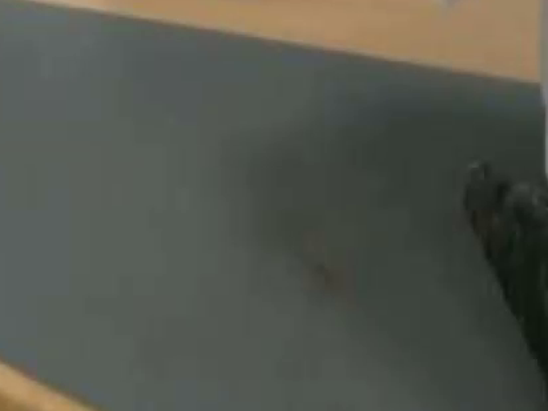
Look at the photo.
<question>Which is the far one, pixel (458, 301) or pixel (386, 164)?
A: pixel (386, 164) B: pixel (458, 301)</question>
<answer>A</answer>
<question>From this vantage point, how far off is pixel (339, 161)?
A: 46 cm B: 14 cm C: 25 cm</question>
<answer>A</answer>
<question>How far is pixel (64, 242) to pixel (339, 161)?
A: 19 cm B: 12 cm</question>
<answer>A</answer>
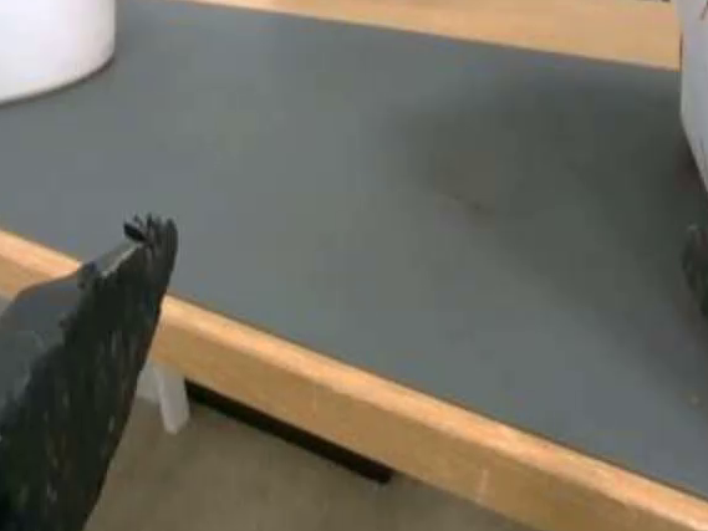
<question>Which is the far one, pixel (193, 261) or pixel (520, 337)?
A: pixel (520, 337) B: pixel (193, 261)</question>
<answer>B</answer>
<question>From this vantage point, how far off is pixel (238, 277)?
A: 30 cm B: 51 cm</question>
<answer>A</answer>
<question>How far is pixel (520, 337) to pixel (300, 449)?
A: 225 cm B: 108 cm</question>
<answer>B</answer>
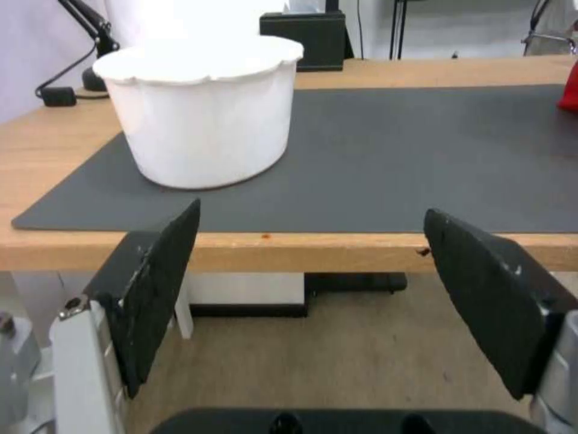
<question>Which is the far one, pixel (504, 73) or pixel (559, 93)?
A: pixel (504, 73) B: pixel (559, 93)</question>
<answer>A</answer>
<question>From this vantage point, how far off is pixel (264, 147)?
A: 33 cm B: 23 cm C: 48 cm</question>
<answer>A</answer>
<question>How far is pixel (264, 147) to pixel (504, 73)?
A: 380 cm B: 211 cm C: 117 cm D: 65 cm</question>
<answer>D</answer>
